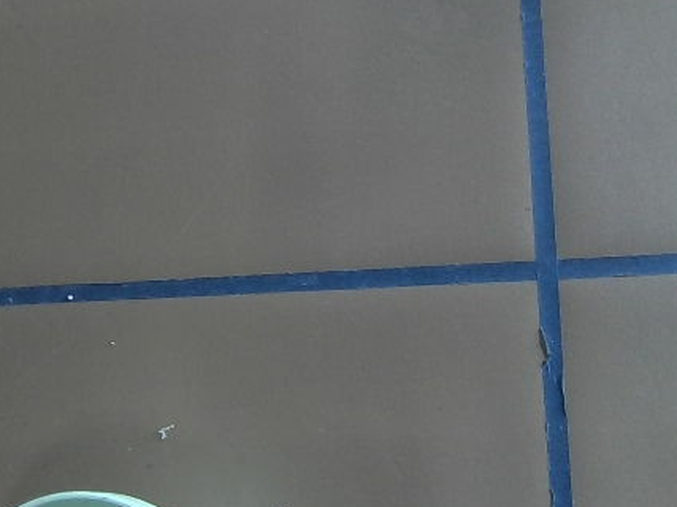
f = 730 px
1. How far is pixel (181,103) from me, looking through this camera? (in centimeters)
40.3 centimeters
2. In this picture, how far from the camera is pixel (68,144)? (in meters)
0.411 meters
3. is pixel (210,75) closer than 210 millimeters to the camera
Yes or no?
no
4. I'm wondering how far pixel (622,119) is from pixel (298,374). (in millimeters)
209 millimeters
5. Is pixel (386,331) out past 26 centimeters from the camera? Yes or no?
yes
